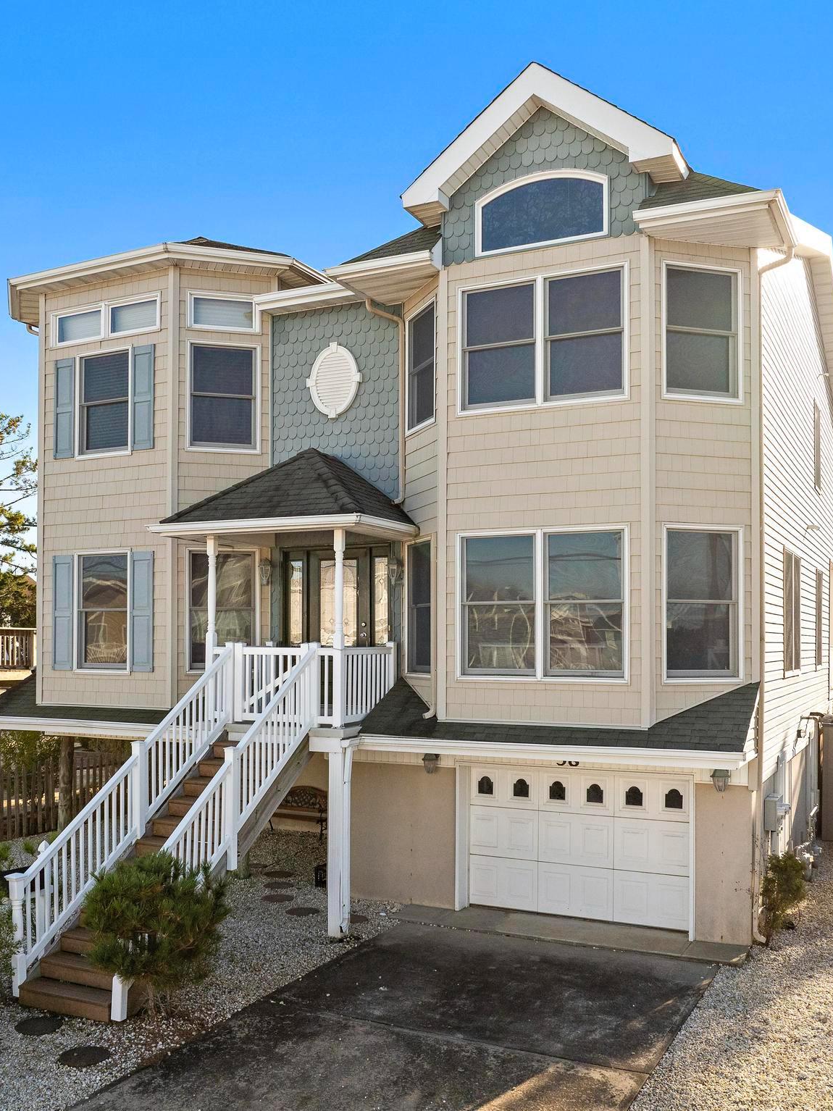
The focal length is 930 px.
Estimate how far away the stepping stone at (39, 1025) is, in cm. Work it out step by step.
Edge pixels: (15, 1029), (63, 1022)
Real span ≈ 41.0 cm
Apparent span = sqrt((63 - 15)^2 + (1029 - 1022)^2) = 49 px
Depth = focal length * real span / apparent span = 930 * 41.0 / 49 = 778.2 cm
